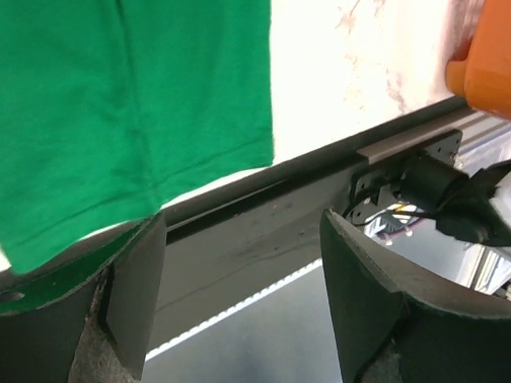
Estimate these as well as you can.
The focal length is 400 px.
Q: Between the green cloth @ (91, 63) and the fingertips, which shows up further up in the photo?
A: the green cloth @ (91, 63)
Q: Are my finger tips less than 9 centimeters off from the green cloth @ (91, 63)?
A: no
